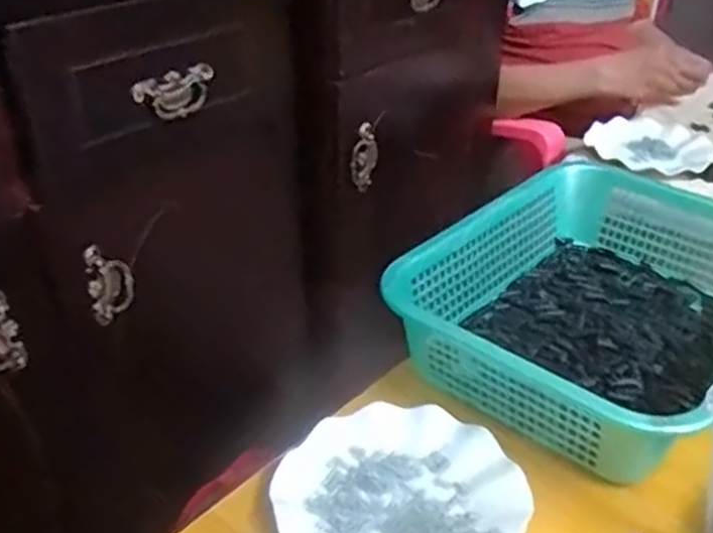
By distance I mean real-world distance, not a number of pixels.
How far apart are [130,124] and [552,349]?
0.441 metres

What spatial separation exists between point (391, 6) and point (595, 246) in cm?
37.0

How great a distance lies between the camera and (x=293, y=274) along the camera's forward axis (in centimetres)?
97.4

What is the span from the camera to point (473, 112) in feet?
3.581

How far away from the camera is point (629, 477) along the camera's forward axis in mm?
586

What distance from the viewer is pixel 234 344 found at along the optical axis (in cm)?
96.5

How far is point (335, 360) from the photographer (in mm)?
1055

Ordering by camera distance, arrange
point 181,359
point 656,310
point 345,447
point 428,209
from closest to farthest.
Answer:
point 345,447 < point 656,310 < point 181,359 < point 428,209

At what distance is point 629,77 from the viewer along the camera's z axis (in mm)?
1169

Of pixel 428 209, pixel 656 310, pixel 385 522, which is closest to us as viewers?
pixel 385 522

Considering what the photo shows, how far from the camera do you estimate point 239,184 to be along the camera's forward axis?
858 millimetres

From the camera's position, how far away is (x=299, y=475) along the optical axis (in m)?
0.594

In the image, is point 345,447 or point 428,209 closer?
point 345,447

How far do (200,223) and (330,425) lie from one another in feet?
1.045

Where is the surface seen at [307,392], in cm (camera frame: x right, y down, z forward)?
(-6.7, 17.2, 104.8)

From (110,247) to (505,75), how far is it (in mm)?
660

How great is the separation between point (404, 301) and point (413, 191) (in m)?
0.399

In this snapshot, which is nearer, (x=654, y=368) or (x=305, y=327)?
(x=654, y=368)

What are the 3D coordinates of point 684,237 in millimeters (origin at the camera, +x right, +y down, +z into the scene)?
(375, -33, 855)

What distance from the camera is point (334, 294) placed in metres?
1.024

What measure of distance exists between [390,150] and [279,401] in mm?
365

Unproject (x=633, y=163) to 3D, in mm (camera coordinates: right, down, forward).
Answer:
(401, -149, 1084)

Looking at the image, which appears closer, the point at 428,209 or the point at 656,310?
the point at 656,310
